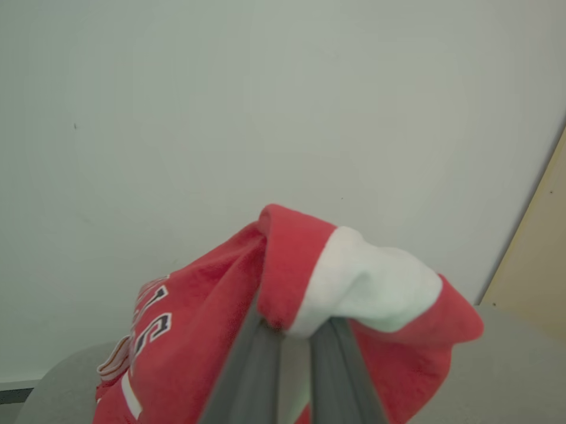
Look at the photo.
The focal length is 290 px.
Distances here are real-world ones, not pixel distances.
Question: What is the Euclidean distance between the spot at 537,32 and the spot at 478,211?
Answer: ~49.2cm

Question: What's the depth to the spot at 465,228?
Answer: ~86.4cm

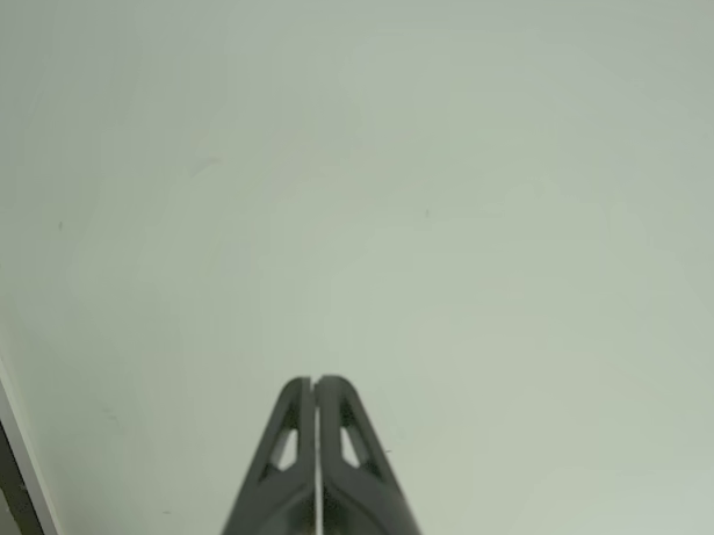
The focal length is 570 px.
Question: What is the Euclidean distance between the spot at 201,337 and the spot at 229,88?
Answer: ~29.6cm

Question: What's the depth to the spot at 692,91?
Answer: ~60.6cm

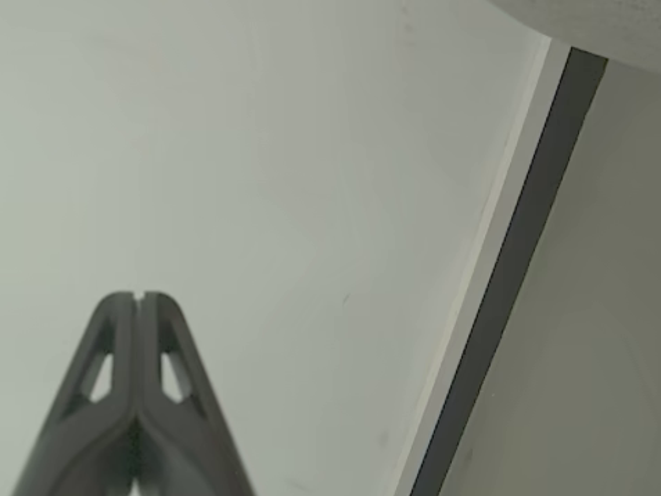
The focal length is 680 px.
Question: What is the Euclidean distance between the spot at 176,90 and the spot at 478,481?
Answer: ~60.1cm

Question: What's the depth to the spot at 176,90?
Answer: ~61.2cm

